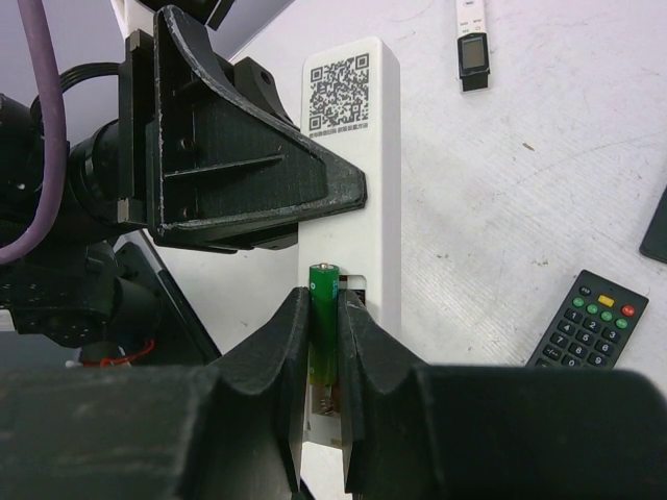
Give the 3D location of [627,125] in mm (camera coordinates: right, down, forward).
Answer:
(258, -107, 352)

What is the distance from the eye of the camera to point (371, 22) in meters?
0.502

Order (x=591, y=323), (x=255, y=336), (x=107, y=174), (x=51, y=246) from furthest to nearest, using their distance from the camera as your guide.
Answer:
(x=591, y=323)
(x=51, y=246)
(x=107, y=174)
(x=255, y=336)

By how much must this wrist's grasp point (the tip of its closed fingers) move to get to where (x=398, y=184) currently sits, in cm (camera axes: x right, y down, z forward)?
(2.8, -4.2, 0.3)

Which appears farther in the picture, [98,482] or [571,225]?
[571,225]

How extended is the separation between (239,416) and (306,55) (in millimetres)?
544

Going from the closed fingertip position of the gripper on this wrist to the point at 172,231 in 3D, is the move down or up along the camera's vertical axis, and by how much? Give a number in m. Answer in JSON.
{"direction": "up", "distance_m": 0.025}

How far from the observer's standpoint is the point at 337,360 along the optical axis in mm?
141

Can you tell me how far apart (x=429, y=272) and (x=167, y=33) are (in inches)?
10.65

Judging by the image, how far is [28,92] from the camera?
1.638ft

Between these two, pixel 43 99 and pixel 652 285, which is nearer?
pixel 43 99

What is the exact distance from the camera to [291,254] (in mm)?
417

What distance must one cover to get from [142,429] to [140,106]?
17.8 centimetres

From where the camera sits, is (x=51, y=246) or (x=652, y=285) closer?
(x=51, y=246)

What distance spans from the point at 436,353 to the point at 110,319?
0.936ft

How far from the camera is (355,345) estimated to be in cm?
9.3

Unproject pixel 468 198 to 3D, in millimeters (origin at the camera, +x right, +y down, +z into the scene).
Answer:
(126, -46, 376)

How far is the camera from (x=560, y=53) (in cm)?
40.0

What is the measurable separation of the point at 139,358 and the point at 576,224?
43.2 cm

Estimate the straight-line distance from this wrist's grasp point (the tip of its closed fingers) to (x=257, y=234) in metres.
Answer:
0.056

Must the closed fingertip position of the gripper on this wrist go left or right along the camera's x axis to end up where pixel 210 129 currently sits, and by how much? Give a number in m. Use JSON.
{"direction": "left", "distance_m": 0.048}

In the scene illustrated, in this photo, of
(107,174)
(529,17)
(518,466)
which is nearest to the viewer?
(518,466)

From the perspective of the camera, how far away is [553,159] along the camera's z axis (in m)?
0.362

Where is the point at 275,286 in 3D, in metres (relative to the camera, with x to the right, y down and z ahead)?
(-0.055, 0.038, 0.410)

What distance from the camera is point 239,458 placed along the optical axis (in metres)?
0.050

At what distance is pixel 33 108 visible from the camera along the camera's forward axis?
201 millimetres

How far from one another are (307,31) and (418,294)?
0.385 m
